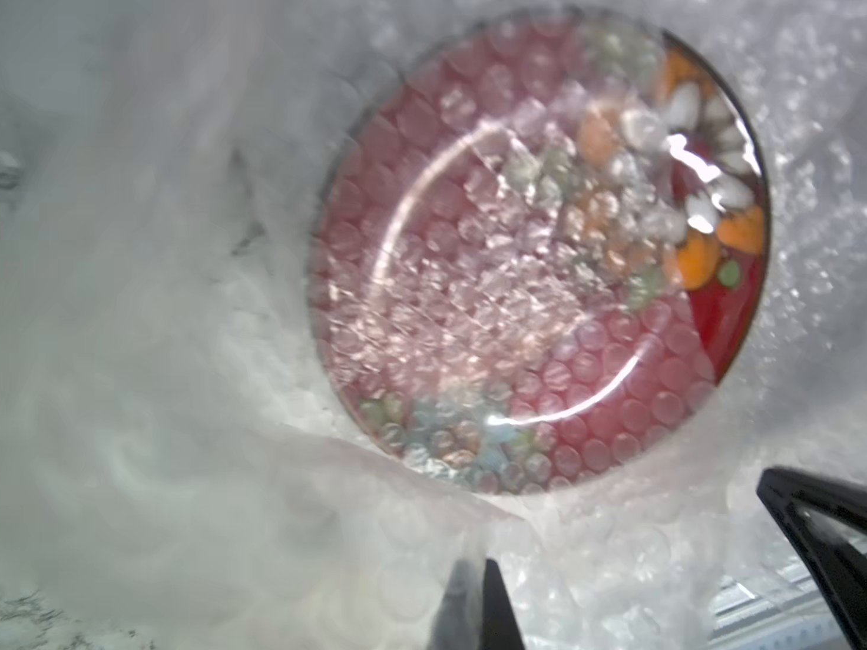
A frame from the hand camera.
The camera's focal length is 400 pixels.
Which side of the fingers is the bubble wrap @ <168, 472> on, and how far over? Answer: 13.1 cm to the left.
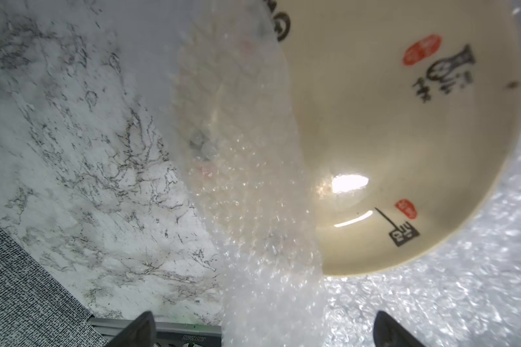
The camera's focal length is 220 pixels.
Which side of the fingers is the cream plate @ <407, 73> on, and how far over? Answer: 6.2 cm to the right.
